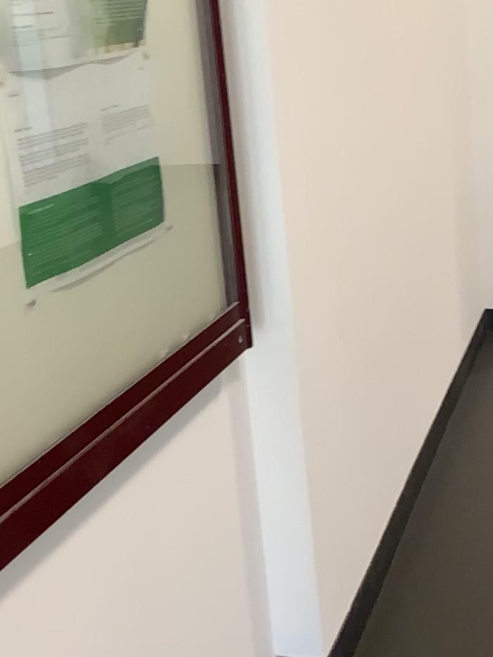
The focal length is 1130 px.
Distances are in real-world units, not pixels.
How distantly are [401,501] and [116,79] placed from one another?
1.76 m

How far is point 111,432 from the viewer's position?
1.66 meters

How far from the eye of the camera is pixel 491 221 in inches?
170

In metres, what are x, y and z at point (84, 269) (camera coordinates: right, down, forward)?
(-0.23, -0.09, 1.64)

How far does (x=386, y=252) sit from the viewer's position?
2.96 meters

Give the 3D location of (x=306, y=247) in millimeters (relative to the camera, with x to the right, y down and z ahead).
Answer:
(123, -165, 2311)

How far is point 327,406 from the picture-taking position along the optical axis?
2.45m

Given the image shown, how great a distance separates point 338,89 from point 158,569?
3.78 feet

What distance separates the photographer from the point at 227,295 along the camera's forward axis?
210 cm

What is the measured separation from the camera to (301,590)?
7.71ft

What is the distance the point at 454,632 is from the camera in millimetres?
2573

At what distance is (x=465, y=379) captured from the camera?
13.0 feet

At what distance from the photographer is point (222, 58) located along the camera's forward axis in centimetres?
203

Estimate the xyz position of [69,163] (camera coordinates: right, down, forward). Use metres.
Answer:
(-0.25, -0.23, 1.58)
